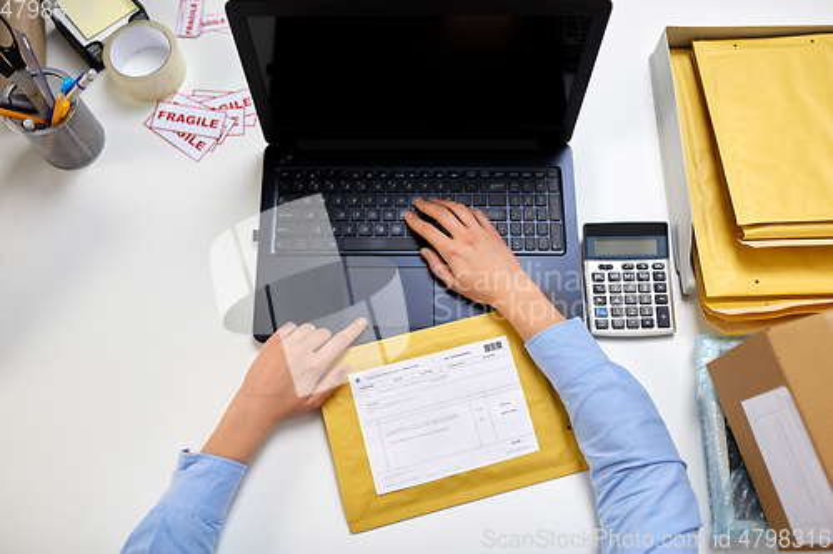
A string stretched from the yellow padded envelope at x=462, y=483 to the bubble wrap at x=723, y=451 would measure 0.292 m.
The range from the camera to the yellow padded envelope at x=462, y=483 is 0.797 m.
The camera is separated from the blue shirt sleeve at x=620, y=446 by 0.764 m.
